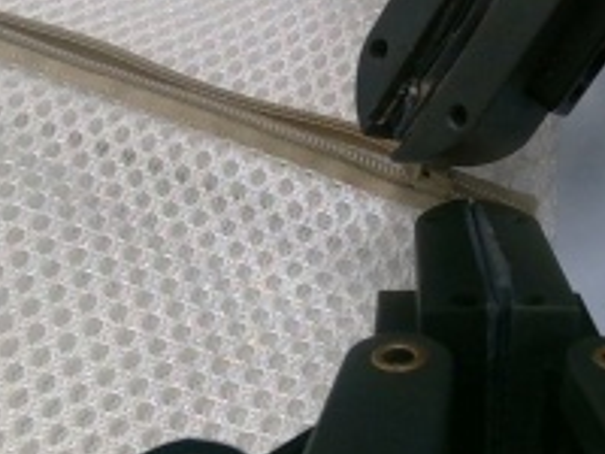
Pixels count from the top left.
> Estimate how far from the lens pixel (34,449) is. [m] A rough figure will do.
0.10 m or so.
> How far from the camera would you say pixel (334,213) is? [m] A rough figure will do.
About 0.11 m from the camera.
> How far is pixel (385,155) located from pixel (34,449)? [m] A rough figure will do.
Straight line: 0.07 m.
